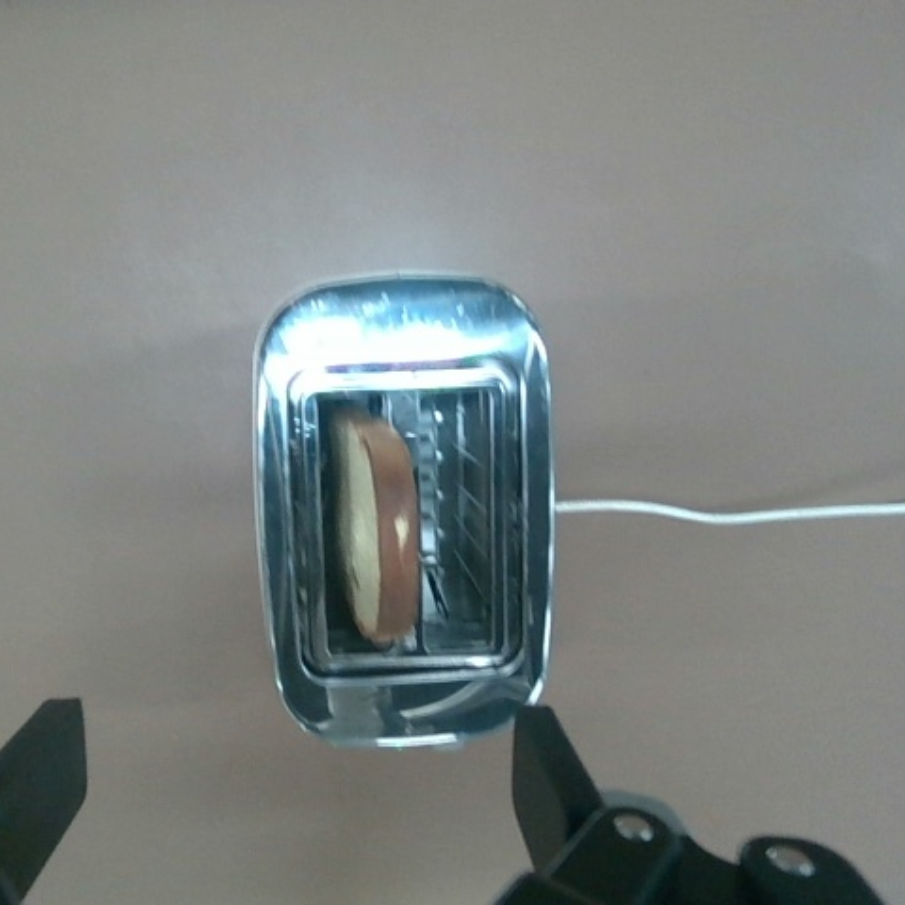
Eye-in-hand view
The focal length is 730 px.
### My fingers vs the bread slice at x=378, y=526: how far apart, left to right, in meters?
0.022m right

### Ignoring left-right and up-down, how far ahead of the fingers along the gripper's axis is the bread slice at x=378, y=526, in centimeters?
Approximately 16.5cm

